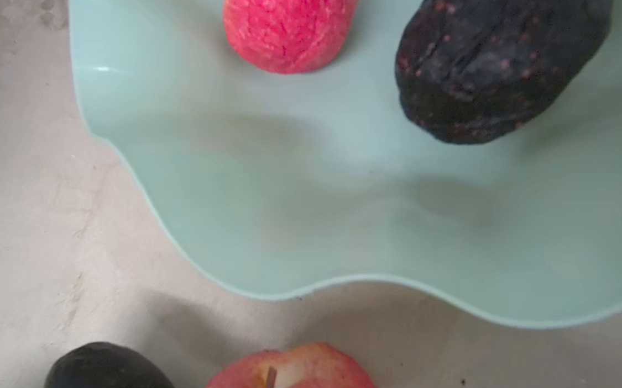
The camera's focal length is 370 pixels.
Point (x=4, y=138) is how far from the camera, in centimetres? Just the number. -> 21.8
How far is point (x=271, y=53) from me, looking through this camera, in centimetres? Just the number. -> 14.8
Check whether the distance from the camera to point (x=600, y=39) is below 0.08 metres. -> no
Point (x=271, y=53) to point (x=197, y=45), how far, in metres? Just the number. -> 0.035
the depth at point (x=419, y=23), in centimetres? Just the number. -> 11.9
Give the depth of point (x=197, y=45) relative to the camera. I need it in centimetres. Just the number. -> 16.0
